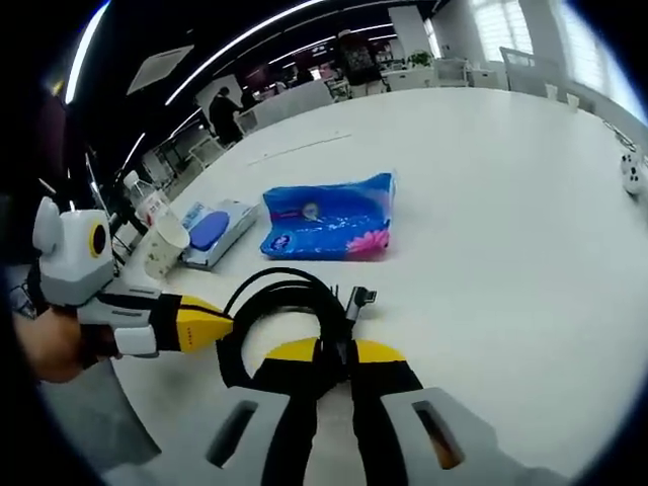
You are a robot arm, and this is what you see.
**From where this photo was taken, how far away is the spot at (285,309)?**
15.9 cm

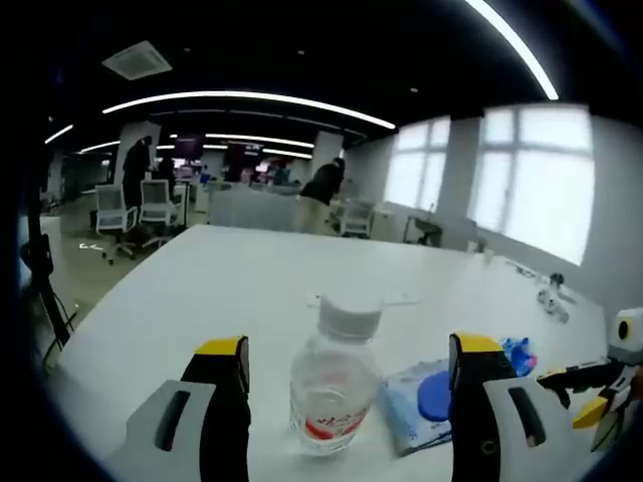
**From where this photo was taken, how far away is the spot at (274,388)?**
20.7 cm

